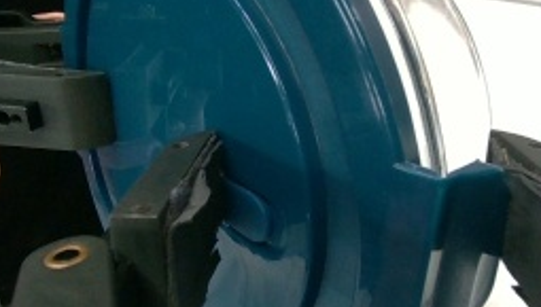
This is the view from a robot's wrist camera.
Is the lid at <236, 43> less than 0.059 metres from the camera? no
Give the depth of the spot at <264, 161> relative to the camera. approximately 0.085 metres
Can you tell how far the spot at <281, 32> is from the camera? approximately 0.076 metres
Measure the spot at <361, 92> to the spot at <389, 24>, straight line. approximately 0.011 metres
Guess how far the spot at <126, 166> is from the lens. approximately 0.156 metres
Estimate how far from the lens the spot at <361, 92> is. approximately 0.065 metres
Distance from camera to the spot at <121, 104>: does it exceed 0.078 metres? yes
